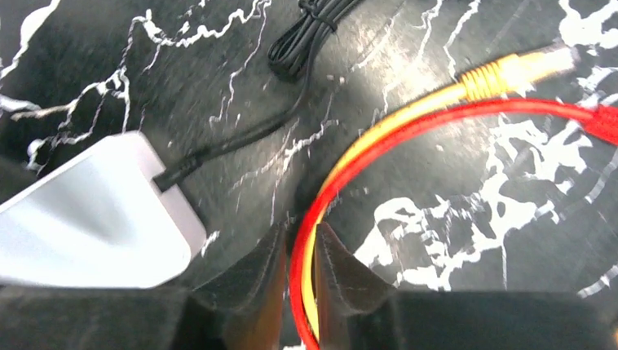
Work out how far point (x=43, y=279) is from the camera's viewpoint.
17.2 cm
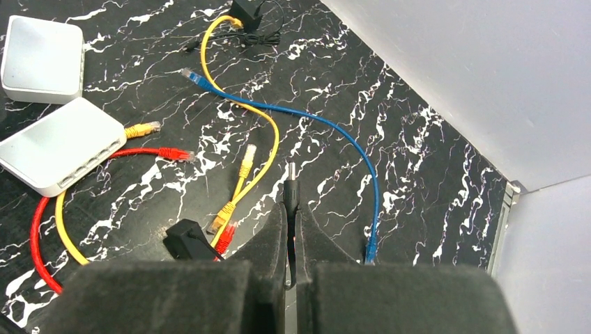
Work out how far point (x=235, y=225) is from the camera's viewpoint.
38.1 cm
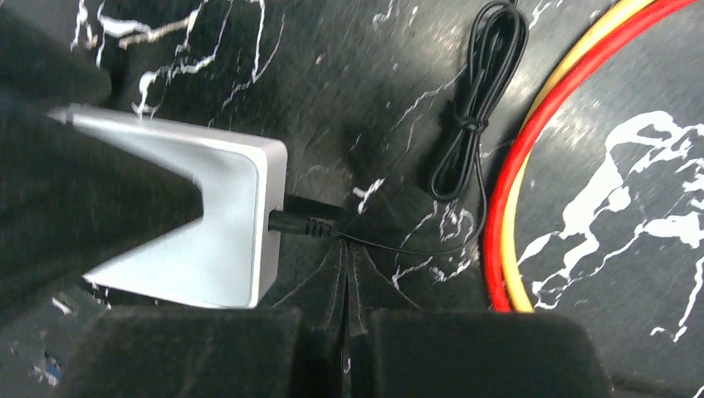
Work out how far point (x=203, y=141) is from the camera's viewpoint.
12.5 cm
